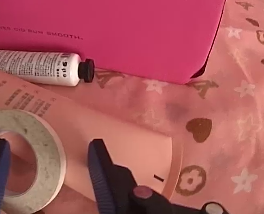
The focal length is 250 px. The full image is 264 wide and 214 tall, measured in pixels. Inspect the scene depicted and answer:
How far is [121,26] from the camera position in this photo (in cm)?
15.8

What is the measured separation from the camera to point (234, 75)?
0.202 metres

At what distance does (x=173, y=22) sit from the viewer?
14.8 cm

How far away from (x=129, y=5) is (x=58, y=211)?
12.7 cm

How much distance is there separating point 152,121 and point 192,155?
0.036m

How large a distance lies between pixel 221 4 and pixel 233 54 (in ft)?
0.320

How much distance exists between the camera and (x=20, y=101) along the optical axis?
0.447 ft

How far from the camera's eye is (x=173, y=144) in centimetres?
16.0

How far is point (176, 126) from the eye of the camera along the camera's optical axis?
0.168 m

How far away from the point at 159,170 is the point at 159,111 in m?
0.045

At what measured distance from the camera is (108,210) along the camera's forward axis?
0.272 ft

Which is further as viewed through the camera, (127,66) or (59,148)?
(127,66)

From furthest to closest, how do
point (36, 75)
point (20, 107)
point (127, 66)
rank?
point (127, 66) → point (36, 75) → point (20, 107)

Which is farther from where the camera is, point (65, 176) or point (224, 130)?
point (224, 130)

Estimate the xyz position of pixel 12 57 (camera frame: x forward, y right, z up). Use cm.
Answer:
(17.5, -9.2, 3.9)

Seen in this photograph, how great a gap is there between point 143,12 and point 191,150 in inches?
3.57

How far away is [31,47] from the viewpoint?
190mm

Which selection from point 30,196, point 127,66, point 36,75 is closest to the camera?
point 30,196

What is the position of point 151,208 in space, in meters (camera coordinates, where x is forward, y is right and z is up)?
(0.077, 0.008, -0.033)

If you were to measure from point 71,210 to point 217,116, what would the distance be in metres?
0.117

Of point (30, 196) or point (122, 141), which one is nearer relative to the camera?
point (30, 196)

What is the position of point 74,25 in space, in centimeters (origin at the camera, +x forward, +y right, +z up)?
(16.4, -3.9, 5.7)

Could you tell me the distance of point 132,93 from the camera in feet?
0.601
